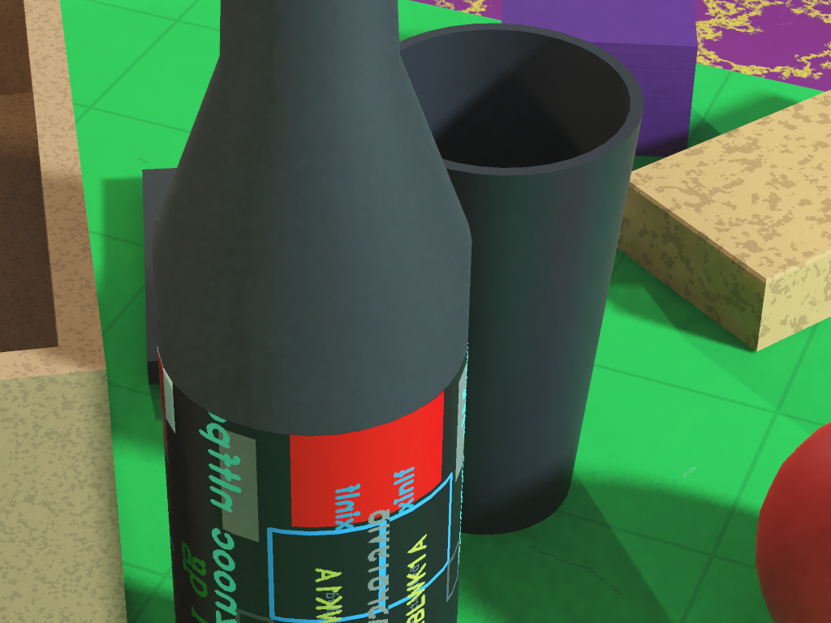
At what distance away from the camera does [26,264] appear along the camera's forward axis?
0.649 meters

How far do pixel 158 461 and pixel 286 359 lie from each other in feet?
0.611

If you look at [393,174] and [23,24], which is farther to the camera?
[23,24]

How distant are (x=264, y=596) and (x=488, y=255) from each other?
0.334 ft

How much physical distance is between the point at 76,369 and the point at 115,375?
190 millimetres

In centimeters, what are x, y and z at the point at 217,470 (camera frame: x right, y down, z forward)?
(-3.7, 3.0, 43.1)

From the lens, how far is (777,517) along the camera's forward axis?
50.8 cm

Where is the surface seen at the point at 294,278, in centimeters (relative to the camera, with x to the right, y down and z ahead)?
(-2.1, -0.6, 40.1)

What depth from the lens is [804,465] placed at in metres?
0.508

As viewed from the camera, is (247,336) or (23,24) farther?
(23,24)

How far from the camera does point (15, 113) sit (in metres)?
0.712

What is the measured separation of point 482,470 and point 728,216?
5.02 inches

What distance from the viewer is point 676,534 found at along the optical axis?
568mm

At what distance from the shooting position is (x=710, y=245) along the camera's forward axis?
2.055 feet

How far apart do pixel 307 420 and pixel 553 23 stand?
0.983 ft

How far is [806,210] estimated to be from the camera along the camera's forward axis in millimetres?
639

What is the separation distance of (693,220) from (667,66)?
0.070 m

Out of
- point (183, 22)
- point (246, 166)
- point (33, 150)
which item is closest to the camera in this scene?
point (246, 166)

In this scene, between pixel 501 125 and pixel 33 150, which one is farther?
pixel 33 150

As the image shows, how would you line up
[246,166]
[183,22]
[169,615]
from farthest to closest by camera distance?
[183,22], [169,615], [246,166]

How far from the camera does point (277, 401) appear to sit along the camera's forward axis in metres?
0.414

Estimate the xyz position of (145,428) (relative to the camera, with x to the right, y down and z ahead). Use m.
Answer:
(-0.071, 0.031, 0.597)

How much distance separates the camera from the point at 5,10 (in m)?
0.703
